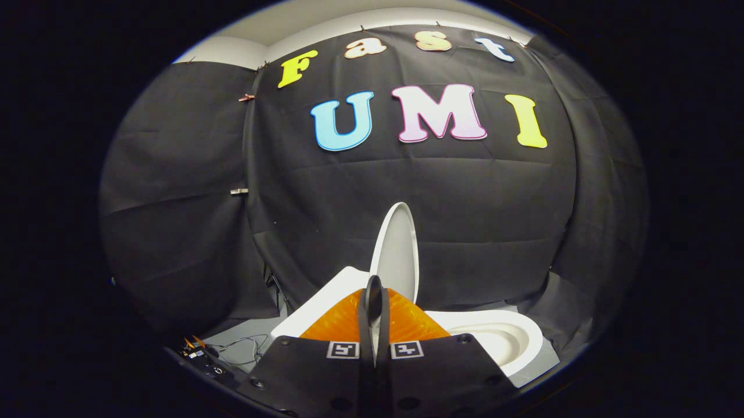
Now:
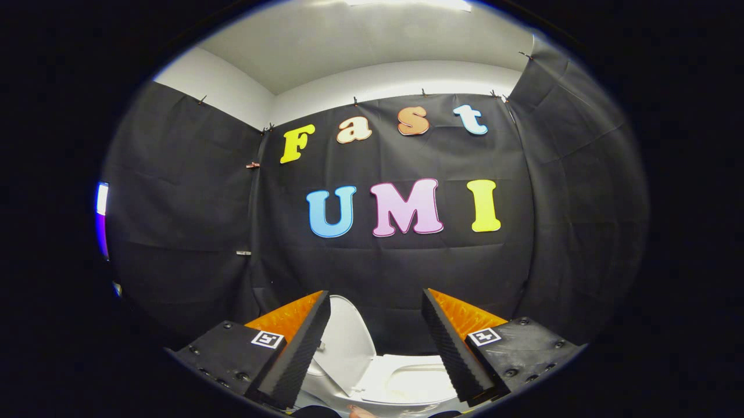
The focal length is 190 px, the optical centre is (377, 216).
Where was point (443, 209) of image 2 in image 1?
[484, 116]
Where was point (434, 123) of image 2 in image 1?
[457, 44]
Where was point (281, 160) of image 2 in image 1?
[279, 85]
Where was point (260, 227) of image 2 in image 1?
[257, 159]
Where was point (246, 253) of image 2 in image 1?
[241, 191]
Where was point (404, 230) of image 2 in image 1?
[440, 134]
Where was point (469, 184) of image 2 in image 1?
[508, 97]
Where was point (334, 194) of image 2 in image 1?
[346, 102]
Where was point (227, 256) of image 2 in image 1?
[219, 199]
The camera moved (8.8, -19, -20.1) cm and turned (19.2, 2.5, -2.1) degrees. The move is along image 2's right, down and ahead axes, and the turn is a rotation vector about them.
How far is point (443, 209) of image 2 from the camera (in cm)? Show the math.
Same point in image 1: (484, 116)
Lens distortion: too large to triangulate
Estimated depth ~ 93.4 cm
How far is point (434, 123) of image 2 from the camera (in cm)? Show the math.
Same point in image 1: (457, 44)
Lens distortion: too large to triangulate
Estimated depth ~ 110.4 cm
